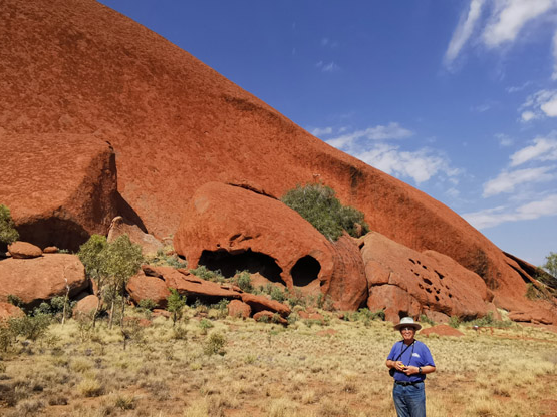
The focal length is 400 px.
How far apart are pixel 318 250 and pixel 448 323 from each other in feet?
39.6

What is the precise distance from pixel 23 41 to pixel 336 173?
1149 inches

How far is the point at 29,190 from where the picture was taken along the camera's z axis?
75.6 ft

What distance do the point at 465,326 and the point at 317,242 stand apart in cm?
1318

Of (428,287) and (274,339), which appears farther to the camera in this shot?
(428,287)

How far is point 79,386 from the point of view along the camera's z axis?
27.6 ft

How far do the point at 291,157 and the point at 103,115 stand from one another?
687 inches

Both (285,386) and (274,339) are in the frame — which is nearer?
(285,386)

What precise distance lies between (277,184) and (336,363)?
29.0 m

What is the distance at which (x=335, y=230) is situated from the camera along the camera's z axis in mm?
30493

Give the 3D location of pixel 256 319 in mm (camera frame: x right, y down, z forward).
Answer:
(-979, 5495, 20485)

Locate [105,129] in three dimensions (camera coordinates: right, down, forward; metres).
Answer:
(-13.60, -6.36, 35.33)

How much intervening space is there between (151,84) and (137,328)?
95.7ft

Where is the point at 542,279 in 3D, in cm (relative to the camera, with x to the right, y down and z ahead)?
(1325, 357, 1854)

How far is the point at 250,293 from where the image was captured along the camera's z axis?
23556 millimetres

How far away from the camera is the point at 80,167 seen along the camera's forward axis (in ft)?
83.0

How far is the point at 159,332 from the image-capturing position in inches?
644

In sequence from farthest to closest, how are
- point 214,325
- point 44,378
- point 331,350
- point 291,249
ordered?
point 291,249 > point 214,325 > point 331,350 > point 44,378

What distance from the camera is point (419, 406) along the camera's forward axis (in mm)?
4383

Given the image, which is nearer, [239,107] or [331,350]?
[331,350]

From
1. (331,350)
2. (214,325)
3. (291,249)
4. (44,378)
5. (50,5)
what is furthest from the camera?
(50,5)

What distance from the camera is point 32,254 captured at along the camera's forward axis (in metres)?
20.0

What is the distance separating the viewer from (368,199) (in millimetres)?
43546
